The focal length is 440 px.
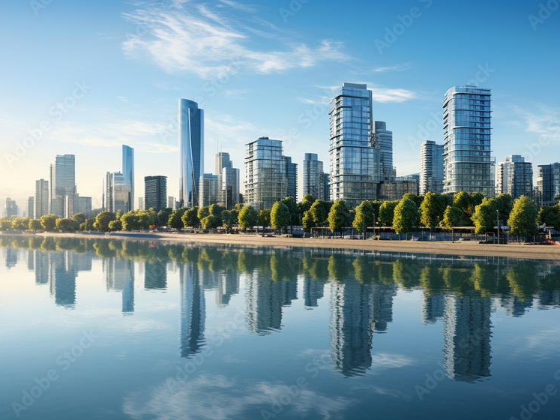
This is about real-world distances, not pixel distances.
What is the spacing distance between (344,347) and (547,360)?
35.4ft

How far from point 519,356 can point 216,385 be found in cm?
1713

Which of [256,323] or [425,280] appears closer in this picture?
[256,323]

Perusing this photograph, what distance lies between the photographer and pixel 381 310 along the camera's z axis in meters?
37.3

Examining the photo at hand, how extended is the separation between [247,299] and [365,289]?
13.2 meters

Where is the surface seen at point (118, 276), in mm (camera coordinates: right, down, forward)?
(-23176, 9537, 60624)

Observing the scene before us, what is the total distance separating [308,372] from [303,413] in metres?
4.59

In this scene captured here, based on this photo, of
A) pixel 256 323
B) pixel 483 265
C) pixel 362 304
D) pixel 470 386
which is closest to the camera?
pixel 470 386

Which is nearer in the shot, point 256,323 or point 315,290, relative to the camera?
point 256,323

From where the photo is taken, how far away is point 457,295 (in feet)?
146

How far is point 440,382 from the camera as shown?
70.3 ft

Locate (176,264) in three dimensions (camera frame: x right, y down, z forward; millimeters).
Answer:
(-18783, 9900, 77599)

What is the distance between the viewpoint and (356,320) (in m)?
33.7

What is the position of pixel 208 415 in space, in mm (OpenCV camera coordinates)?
(-2922, 8325, 17408)

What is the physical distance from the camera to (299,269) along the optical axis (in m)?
67.6

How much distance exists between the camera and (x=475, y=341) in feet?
93.2

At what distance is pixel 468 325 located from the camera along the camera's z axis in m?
32.6

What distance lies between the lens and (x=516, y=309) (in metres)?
38.5

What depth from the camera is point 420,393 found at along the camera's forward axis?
2008cm

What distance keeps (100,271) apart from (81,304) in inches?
1101

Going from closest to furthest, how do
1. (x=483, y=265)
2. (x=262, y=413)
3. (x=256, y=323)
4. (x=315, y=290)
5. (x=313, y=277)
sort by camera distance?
(x=262, y=413) < (x=256, y=323) < (x=315, y=290) < (x=313, y=277) < (x=483, y=265)

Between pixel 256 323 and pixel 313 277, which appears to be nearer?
pixel 256 323

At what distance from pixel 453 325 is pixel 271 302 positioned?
16.0 m
